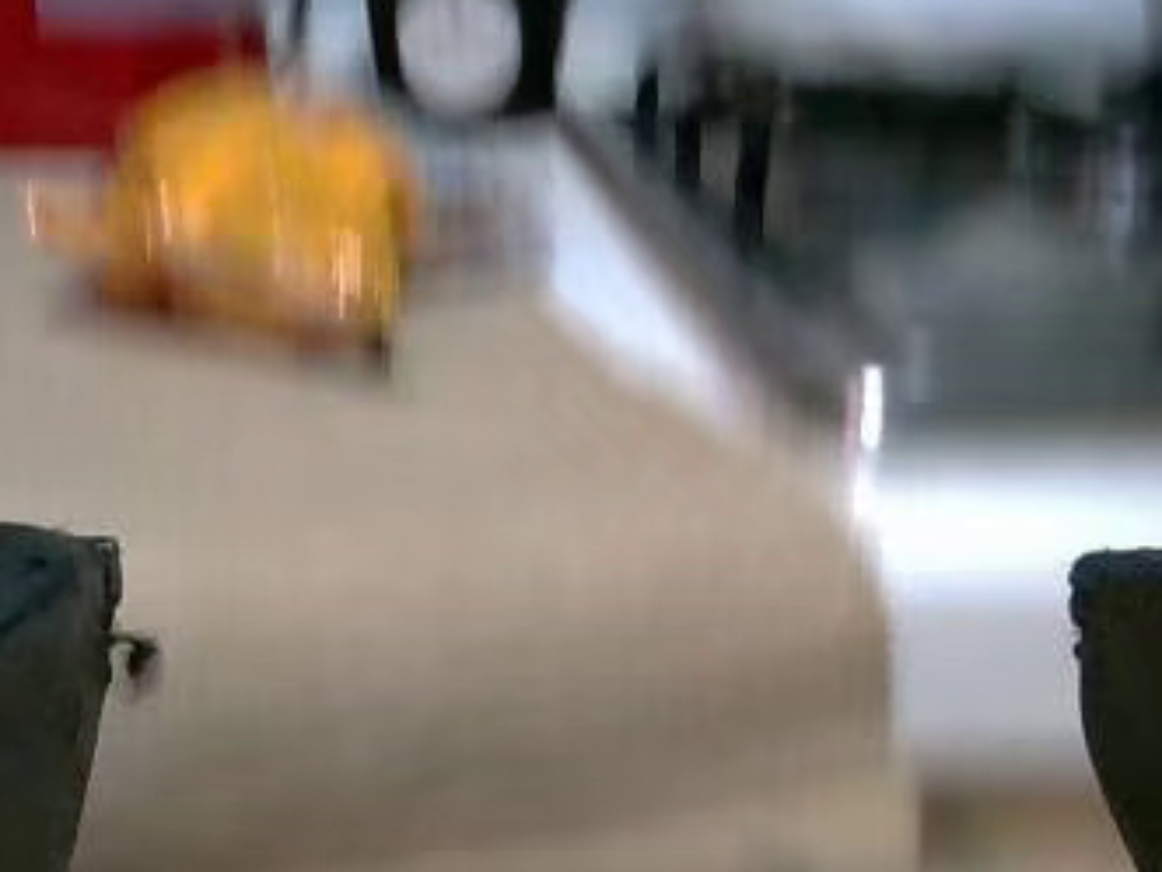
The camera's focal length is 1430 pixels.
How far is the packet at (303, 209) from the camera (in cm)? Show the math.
Actual span ≈ 6.9 cm
Opposite edges: (108, 170), (413, 232)
Apparent span = √((413 - 108)² + (232 - 170)²) = 311 px
Distance from the camera = focal length · actual span / apparent span = 1430 · 6.9 / 311 = 31.7 cm
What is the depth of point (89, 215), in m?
0.309
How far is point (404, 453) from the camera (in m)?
0.259
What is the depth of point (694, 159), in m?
0.517
